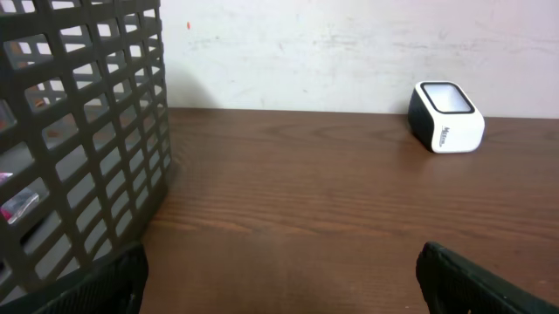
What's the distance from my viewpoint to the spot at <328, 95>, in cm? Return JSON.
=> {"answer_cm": 59}
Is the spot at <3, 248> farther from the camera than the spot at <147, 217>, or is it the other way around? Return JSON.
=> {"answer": "spot at <147, 217>"}
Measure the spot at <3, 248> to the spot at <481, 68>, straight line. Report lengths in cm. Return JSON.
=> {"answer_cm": 71}
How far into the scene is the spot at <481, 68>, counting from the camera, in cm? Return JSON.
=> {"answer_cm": 55}
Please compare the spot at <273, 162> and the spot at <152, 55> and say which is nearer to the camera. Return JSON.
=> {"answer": "spot at <152, 55>"}
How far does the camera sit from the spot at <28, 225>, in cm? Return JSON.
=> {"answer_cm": 15}
